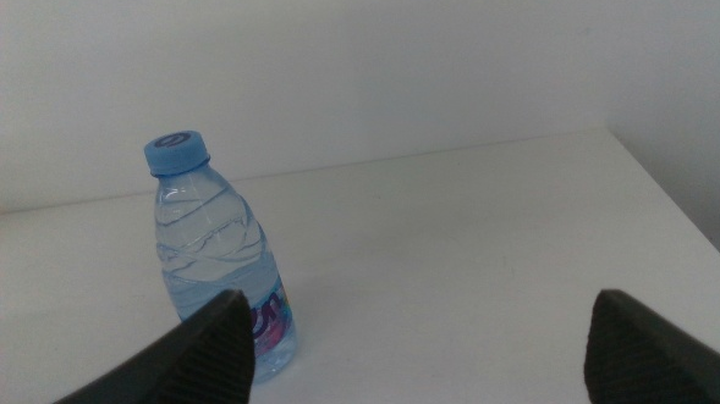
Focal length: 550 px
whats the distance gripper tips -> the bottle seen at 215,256 About 22.3 cm.
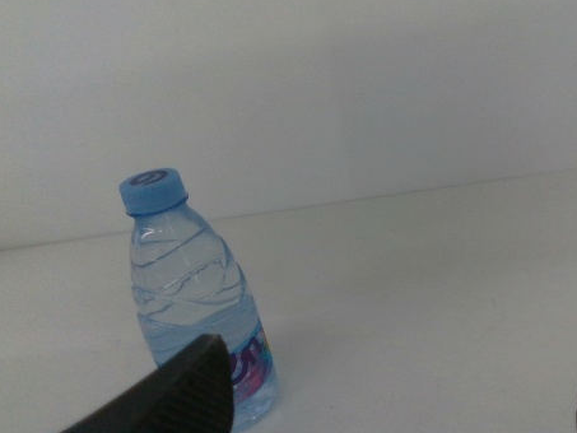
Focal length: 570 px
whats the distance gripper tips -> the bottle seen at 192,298 About 22.3 cm.
